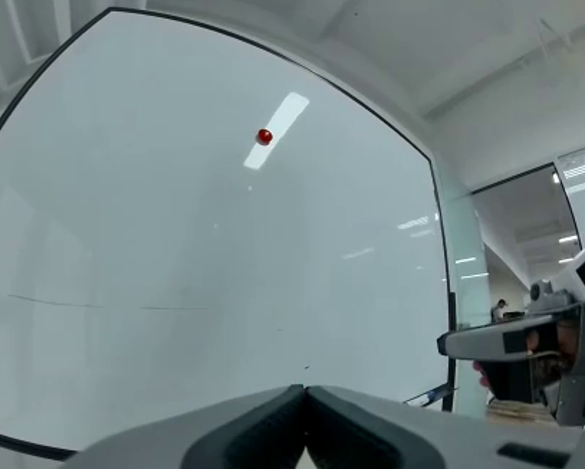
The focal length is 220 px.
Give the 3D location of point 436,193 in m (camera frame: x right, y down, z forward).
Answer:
(0.578, -0.188, 0.799)

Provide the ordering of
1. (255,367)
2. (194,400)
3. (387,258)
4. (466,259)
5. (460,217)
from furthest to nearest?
(460,217), (466,259), (387,258), (255,367), (194,400)

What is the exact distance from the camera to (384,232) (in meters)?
0.52

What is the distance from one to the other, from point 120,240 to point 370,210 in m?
0.50

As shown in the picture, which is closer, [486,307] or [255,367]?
[255,367]

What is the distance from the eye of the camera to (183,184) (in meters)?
0.32

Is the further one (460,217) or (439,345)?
(460,217)

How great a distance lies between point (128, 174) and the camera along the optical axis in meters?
0.29

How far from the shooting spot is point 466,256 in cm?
146.7

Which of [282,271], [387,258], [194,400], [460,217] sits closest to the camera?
[194,400]

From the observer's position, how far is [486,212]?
2267 mm

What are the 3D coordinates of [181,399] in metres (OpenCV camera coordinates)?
(-0.152, 0.209, 0.218)

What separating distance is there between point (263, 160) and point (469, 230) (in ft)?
6.83

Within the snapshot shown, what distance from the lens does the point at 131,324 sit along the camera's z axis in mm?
227

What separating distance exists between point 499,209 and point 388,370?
313.8 cm

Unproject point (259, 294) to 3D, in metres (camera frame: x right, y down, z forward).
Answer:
(-0.051, 0.090, 0.321)

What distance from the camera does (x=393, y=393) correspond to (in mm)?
382

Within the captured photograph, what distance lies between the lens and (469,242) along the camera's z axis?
5.221 ft

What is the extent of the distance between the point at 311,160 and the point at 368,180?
0.18 meters

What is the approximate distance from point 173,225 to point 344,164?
1.313ft

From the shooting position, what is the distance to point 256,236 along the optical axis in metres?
0.35

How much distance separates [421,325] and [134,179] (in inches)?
27.84

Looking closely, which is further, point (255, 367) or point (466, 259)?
point (466, 259)
